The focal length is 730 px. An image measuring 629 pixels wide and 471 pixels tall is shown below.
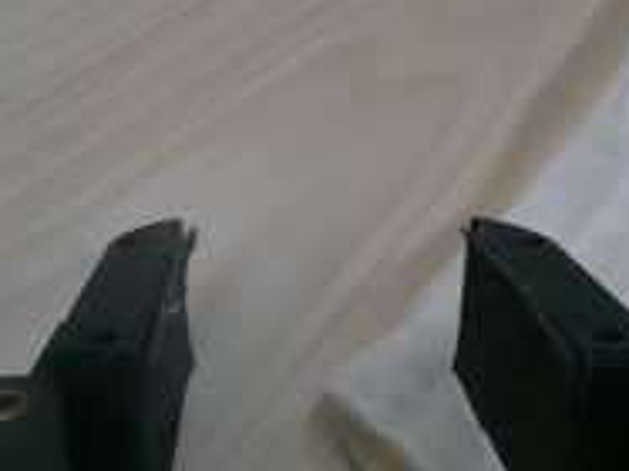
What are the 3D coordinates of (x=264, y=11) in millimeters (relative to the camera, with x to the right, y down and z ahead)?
(-12, -52, 167)

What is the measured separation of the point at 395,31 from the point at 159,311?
0.118m

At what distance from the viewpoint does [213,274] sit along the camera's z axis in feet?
0.432

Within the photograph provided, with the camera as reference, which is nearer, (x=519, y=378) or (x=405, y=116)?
(x=519, y=378)

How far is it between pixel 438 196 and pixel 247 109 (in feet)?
0.145

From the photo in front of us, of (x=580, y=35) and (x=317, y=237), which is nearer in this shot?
(x=317, y=237)

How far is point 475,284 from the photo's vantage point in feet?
0.312

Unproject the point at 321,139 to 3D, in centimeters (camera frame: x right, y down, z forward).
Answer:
(0.1, -2.0, 15.4)

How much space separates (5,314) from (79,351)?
55mm

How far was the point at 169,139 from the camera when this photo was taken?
0.143m

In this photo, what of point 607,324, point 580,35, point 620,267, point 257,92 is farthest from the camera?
point 580,35

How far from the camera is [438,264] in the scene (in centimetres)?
14.8

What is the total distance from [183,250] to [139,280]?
0.014m

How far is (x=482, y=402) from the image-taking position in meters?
0.094

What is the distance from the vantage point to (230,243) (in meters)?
0.136

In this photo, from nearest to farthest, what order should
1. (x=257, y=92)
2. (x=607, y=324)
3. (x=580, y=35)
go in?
1. (x=607, y=324)
2. (x=257, y=92)
3. (x=580, y=35)

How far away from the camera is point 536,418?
80 millimetres

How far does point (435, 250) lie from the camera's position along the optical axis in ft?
0.489

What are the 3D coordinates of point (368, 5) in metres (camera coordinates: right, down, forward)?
(0.013, -0.056, 0.178)

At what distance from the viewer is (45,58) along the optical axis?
0.143m

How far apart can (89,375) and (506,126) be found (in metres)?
0.127
